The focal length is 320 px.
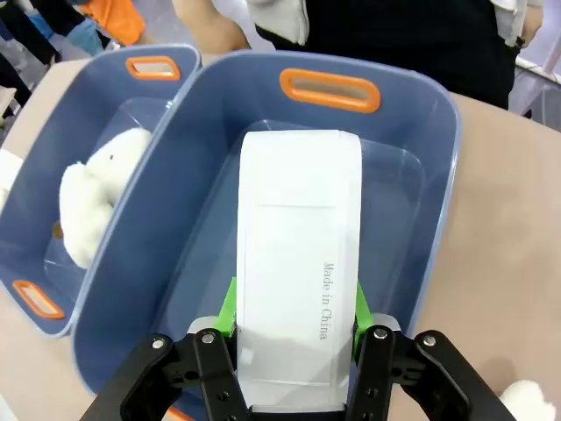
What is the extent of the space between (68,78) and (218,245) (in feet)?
1.74

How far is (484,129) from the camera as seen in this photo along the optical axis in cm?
25.8

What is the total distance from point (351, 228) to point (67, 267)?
34.9 centimetres

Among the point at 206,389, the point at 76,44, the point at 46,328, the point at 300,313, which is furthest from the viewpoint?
the point at 76,44

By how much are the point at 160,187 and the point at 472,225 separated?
0.26 metres

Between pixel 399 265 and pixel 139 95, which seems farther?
pixel 139 95

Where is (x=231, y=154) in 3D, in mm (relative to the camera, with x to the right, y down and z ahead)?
(-48, -60, 303)

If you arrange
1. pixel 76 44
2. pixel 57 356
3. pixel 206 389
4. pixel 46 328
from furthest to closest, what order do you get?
pixel 76 44
pixel 57 356
pixel 46 328
pixel 206 389

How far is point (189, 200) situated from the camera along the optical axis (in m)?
0.27

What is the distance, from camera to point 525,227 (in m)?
0.22

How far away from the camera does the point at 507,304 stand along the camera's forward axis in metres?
0.20

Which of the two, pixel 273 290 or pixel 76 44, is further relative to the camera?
pixel 76 44

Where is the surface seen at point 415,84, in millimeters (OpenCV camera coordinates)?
(91, -89, 190)

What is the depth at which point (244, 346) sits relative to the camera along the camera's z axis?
0.12 metres

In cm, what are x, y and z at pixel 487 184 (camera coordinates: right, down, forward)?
(18.3, -2.8, 24.0)

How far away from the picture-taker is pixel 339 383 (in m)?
0.12

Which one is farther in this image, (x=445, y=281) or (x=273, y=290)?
(x=445, y=281)

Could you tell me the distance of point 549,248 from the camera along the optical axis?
206 millimetres

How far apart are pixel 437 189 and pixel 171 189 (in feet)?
0.64

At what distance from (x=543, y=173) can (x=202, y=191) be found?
0.33 m

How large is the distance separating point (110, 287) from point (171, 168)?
4.05 inches

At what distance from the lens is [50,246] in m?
0.33

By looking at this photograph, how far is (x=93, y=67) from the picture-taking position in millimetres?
310
